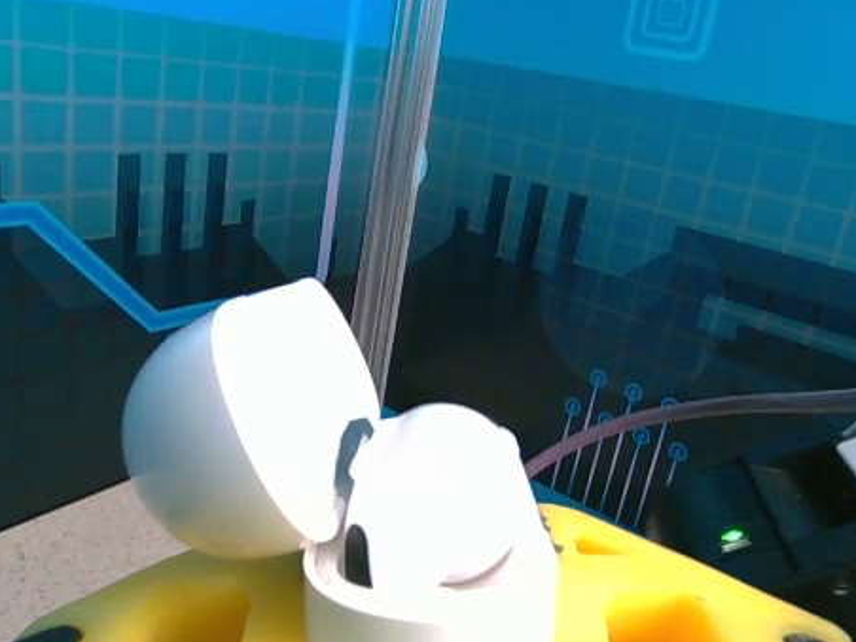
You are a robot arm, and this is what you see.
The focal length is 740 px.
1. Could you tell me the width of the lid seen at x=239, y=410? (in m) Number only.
0.026
